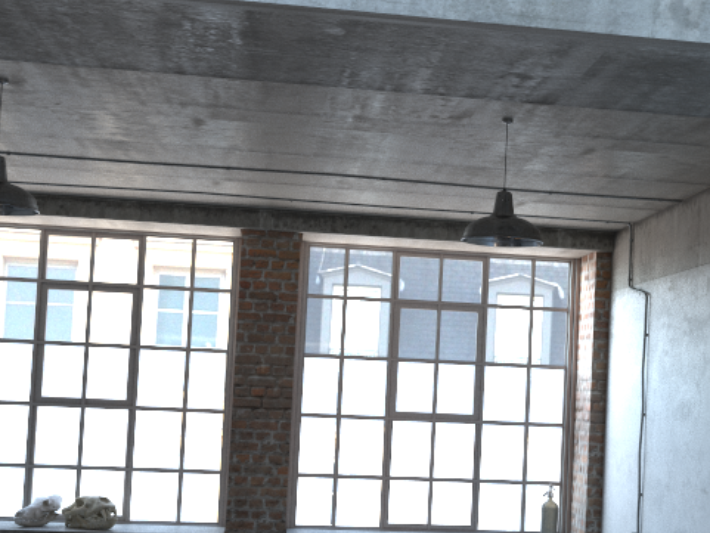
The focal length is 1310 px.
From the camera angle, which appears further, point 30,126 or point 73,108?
point 30,126

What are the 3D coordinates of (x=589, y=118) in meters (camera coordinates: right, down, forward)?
(1.41, -0.89, 7.80)

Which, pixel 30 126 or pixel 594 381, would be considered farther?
pixel 594 381

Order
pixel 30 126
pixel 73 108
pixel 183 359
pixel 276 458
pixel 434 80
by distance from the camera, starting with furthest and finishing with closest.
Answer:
pixel 183 359 > pixel 276 458 > pixel 30 126 > pixel 73 108 > pixel 434 80

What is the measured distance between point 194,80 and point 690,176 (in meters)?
3.90

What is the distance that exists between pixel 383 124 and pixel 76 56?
11.2ft

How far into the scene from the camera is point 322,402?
13.3 metres

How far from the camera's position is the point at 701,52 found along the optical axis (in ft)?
14.8

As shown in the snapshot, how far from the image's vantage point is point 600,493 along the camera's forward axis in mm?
12560

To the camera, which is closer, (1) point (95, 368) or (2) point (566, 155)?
(2) point (566, 155)

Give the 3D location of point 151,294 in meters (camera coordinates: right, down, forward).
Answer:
(-2.00, 0.28, 13.28)

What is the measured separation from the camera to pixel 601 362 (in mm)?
12682

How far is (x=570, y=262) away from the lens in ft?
44.4

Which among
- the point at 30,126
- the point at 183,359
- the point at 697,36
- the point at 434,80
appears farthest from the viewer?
the point at 183,359

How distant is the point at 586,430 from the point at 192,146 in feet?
17.3

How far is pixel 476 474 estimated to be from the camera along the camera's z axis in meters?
13.3

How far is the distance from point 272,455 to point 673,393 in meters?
3.98

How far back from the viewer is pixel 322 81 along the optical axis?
532cm

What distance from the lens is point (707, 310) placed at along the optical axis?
9.70 meters

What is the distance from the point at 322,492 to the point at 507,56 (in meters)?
9.01

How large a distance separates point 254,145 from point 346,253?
4154mm

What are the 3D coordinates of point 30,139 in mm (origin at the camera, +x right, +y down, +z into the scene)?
(-2296, -899, 9691)

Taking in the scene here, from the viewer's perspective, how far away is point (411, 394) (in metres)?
13.3
